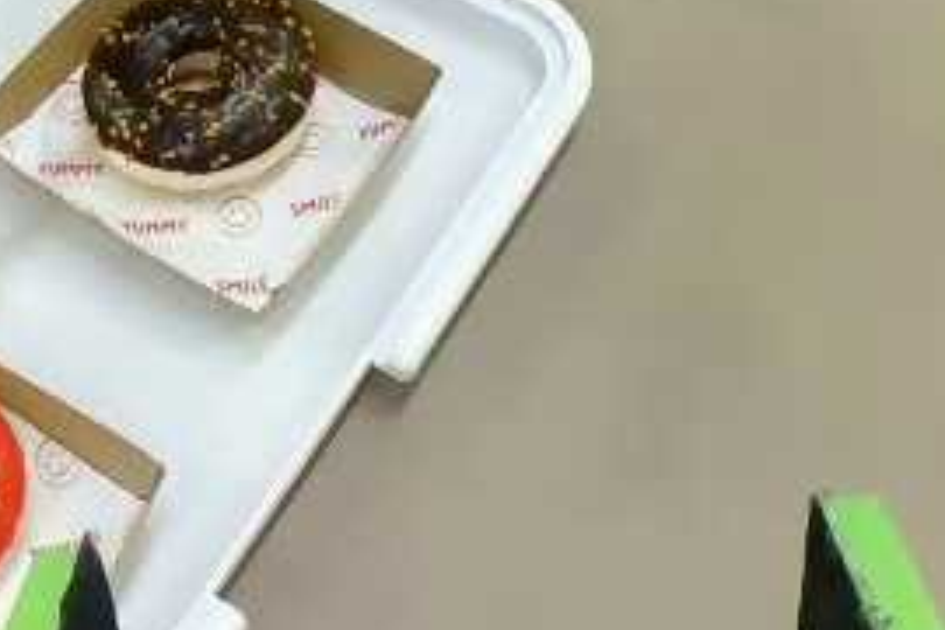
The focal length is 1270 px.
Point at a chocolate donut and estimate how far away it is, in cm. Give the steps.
Position in the image: (201, 75)
Edges: (86, 95), (313, 76)
Span in the image = sqrt((313 - 86)^2 + (95 - 76)^2) = 228 px
Physical span ≈ 8.9 cm
Depth = focal length * physical span / span in the image = 1270 * 8.9 / 228 = 49.6 cm
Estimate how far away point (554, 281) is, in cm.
48.8
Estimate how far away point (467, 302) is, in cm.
48.1
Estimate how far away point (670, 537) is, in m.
0.435
